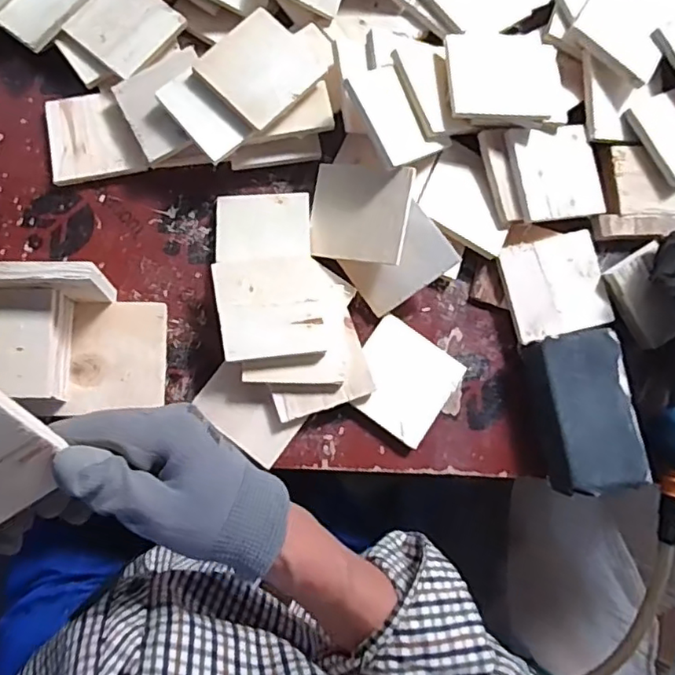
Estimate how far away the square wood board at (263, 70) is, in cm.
54.6
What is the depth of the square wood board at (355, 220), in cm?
54.4
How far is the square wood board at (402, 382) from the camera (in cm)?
54.6
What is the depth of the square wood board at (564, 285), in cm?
55.7
